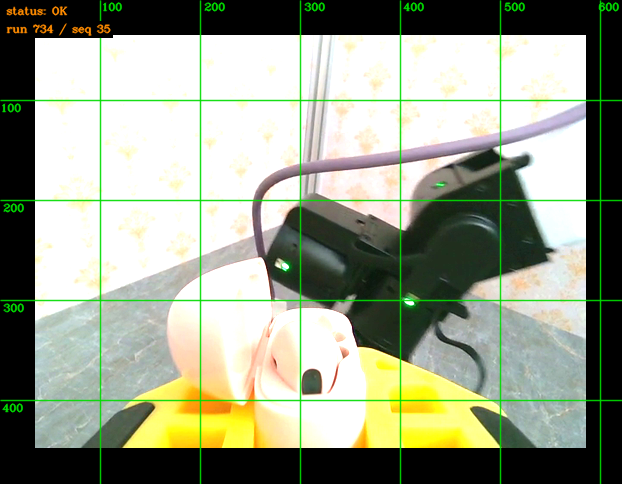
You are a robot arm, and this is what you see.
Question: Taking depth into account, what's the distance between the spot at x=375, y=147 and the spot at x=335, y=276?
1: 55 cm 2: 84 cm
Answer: 1

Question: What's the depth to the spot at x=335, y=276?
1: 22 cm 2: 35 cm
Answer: 1

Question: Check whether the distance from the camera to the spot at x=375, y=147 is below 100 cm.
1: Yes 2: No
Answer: 1

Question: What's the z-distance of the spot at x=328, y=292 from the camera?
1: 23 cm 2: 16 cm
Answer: 1

